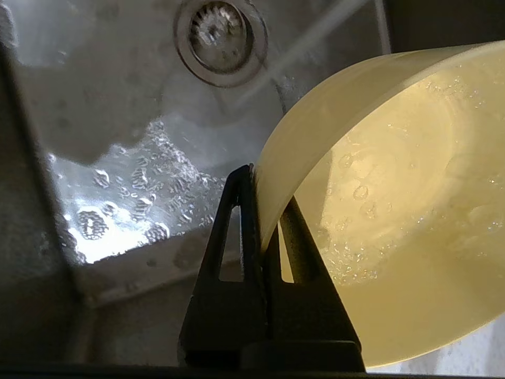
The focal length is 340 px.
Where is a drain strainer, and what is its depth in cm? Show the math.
Position in the image: (219, 27)
Edge pixels: (175, 43), (266, 43)
Size in pixels = 266 − 175 = 91 px
Actual size ≈ 11.3 cm
Depth = focal length × actual size ÷ size in pixels = 340 × 11.3 ÷ 91 = 42.2 cm
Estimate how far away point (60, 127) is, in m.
0.374
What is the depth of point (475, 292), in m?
0.144
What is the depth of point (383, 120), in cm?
14.5
